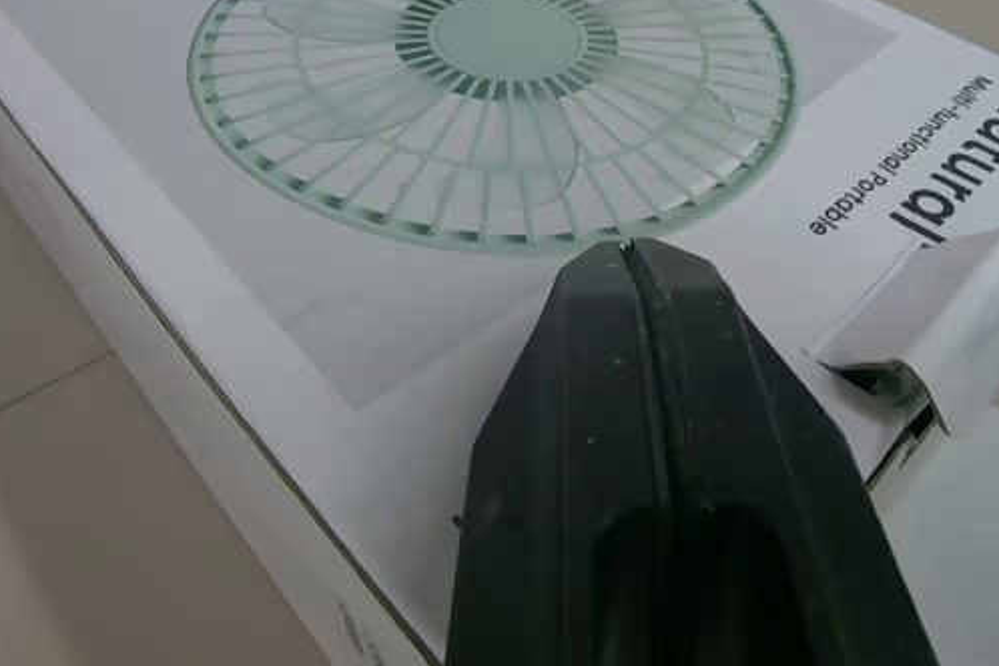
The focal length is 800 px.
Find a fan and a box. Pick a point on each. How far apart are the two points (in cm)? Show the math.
Fan: at (482, 83), depth ≈ 13.7 cm
Box: at (317, 67), depth ≈ 13.8 cm
Difference across the image ≈ 2.9 cm
Depth difference = 13.8 − 13.7 = 0.1 cm
Total distance = √(difference across the image² + depth difference²) = √(2.9² + 0.1²) = 2.9 cm
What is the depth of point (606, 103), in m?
0.135
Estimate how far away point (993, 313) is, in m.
0.105
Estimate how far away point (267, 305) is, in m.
0.100
